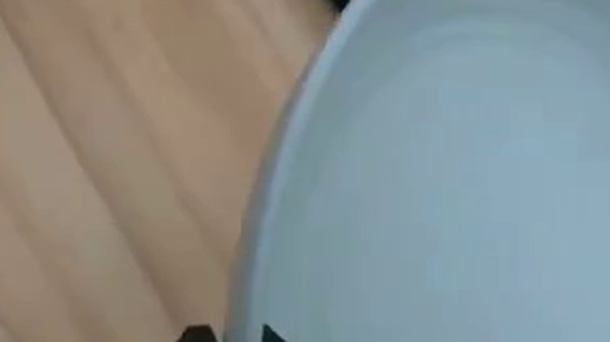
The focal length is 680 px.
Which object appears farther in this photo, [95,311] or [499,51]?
[95,311]

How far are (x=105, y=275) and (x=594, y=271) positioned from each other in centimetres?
16.1

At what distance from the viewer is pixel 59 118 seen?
257 millimetres

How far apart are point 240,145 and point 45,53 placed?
87 millimetres

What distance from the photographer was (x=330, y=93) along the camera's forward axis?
0.411 feet

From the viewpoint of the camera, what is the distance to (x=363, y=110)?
13.9 centimetres

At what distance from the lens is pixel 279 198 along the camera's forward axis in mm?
104

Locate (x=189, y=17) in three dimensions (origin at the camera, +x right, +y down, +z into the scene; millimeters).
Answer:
(-50, -65, 293)

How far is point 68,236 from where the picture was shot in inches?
9.73

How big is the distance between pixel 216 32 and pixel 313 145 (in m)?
0.18

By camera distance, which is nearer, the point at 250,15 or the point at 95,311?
the point at 95,311

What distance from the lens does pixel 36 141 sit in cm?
25.1

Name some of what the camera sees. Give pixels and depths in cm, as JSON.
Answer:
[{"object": "pale blue plate", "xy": [512, 212], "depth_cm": 16.9}]

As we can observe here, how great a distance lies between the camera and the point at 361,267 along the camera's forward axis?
0.14 m

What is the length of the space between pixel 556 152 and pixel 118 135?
6.28 inches

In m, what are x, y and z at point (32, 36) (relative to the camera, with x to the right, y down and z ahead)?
(-0.108, -0.054, 0.261)

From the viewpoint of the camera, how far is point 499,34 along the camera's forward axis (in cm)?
16.5

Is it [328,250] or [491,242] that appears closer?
[328,250]
